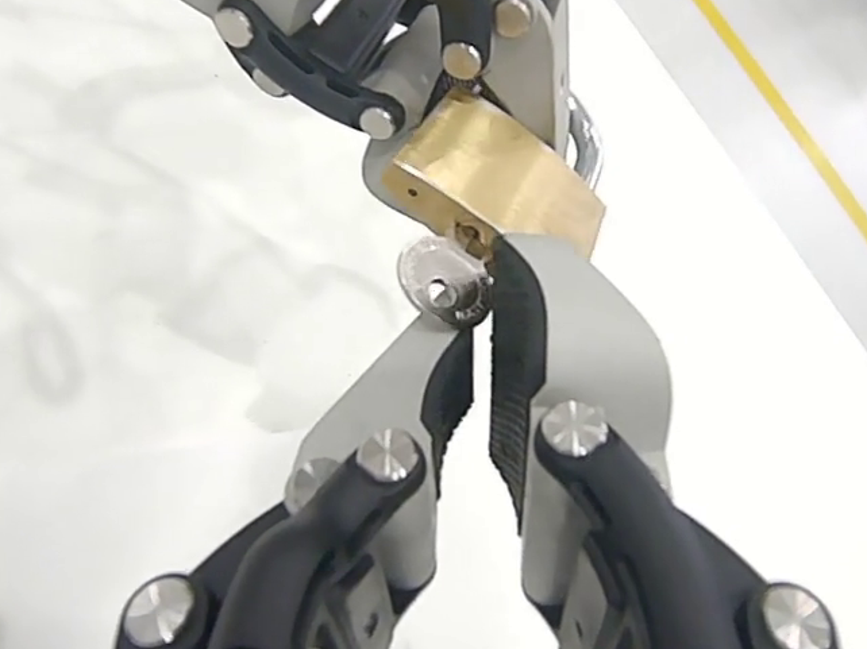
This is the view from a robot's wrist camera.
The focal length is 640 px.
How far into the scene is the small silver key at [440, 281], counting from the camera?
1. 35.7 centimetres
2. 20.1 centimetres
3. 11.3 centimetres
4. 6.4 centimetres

3

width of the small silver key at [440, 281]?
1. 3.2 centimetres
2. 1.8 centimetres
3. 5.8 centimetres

2

